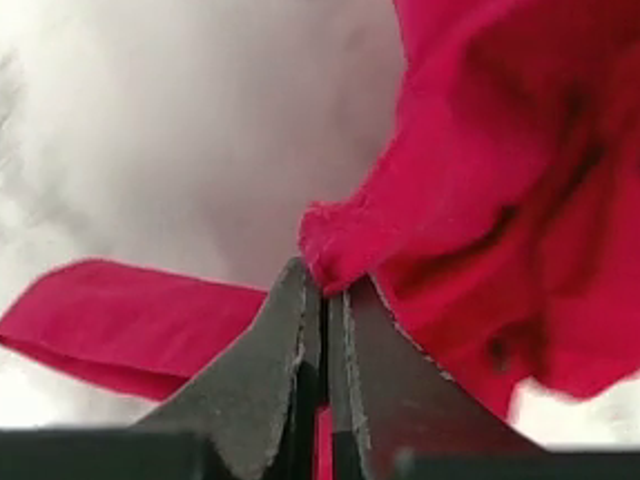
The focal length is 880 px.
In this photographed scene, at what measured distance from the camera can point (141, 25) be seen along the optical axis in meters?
0.369

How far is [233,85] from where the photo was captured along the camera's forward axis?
374 mm

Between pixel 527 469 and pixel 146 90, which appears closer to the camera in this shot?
pixel 527 469

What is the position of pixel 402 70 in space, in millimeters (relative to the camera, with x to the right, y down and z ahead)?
(37, -76, 384)

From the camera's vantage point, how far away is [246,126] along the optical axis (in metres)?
0.374

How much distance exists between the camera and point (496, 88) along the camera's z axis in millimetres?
369

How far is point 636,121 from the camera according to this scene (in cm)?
38.0

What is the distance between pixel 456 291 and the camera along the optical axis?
35.3 cm

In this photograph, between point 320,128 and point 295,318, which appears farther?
point 320,128

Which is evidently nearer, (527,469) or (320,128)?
(527,469)

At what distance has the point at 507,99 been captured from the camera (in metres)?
0.371

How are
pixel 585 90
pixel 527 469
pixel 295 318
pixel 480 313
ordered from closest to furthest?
pixel 527 469 < pixel 295 318 < pixel 480 313 < pixel 585 90

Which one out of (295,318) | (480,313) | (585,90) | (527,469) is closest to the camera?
(527,469)

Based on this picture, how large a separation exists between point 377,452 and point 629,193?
12.76 inches

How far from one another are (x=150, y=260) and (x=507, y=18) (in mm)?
181

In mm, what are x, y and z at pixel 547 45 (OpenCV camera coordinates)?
(100, -86, 378)

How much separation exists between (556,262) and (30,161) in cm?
22.3

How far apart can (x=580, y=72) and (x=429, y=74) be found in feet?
0.269

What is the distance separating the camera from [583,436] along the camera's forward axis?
0.392 meters

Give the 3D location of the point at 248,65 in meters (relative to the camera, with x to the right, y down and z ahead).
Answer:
(-0.031, -0.075, 0.375)

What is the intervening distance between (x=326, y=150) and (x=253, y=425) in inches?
11.95

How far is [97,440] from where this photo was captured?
0.035 m

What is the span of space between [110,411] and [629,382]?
0.227 m
